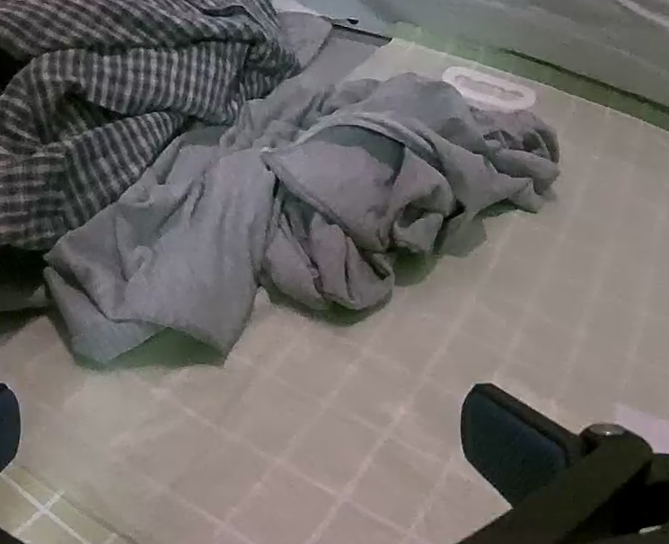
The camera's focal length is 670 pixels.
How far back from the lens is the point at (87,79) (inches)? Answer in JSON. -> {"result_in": 15.0}
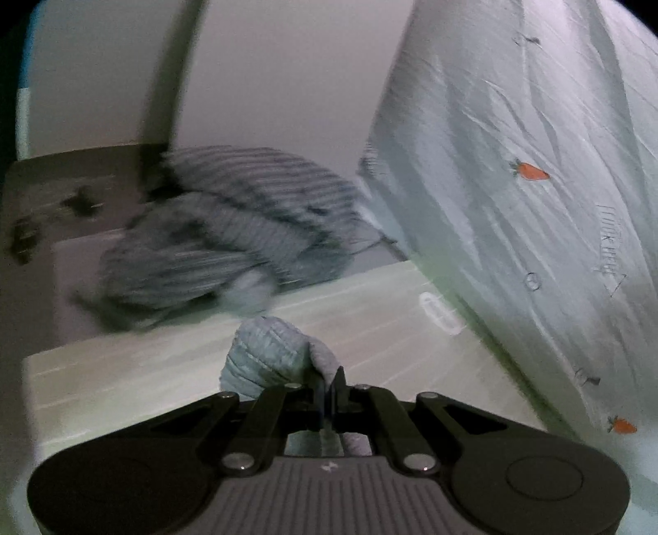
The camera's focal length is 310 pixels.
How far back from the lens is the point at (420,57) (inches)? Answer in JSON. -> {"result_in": 16.3}
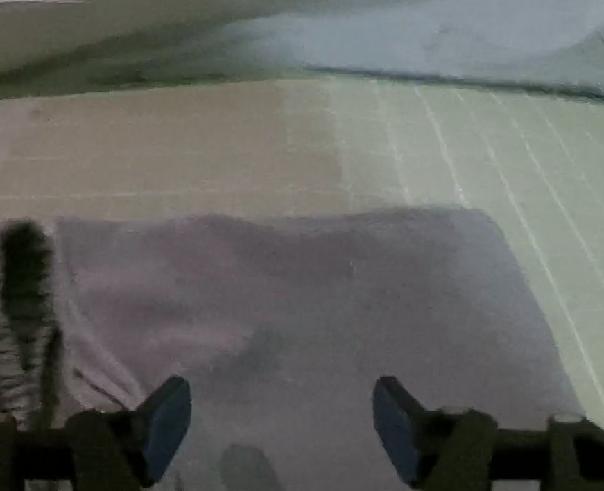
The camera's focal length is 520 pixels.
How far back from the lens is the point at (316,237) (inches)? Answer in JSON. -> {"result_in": 10.4}
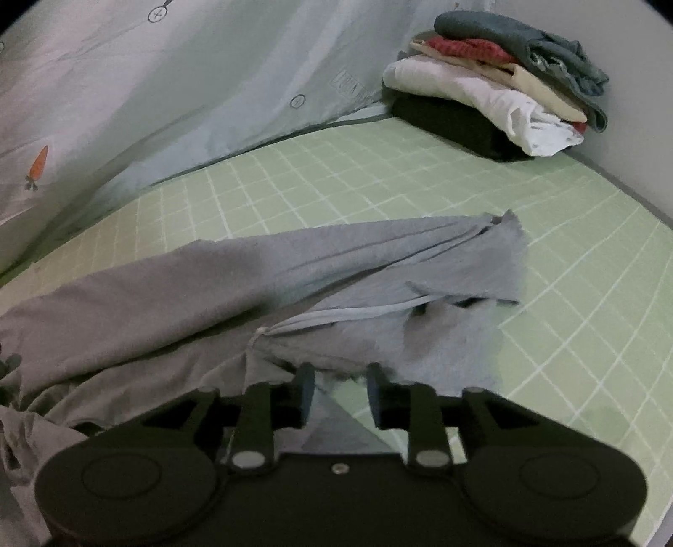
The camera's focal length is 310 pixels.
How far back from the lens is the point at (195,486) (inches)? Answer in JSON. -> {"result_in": 1.7}
